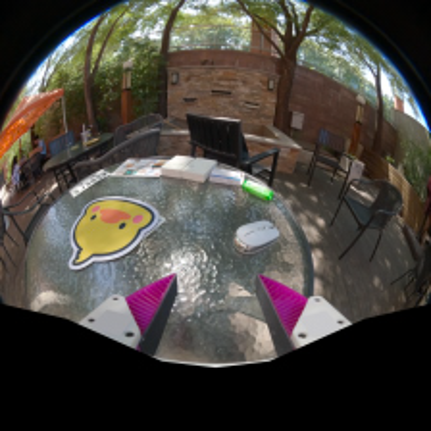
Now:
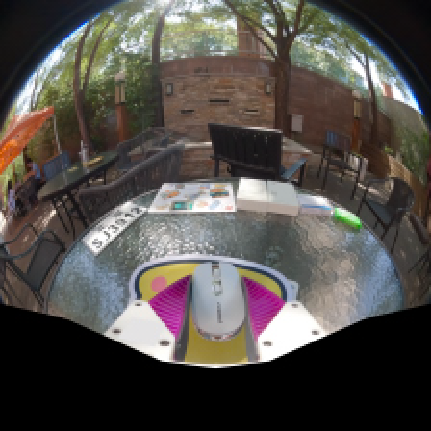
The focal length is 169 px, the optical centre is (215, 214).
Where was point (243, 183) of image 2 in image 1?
[175, 158]
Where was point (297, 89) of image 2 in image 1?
[301, 88]
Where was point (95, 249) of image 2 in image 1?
[74, 194]
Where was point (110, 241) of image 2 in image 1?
[83, 190]
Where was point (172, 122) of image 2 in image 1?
[174, 109]
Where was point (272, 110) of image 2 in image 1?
[273, 106]
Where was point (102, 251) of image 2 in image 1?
[78, 195]
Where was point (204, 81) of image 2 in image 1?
[209, 73]
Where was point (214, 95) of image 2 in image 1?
[217, 86]
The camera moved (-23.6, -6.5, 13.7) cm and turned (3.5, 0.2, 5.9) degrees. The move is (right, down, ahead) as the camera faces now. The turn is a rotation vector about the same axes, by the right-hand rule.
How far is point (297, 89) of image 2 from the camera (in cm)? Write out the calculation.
Same point in image 1: (301, 88)
Lens distortion: too large to triangulate
Estimated depth ≈ 295.5 cm
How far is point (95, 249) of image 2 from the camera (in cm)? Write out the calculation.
Same point in image 1: (74, 194)
Lens distortion: too large to triangulate
Estimated depth ≈ 27.8 cm
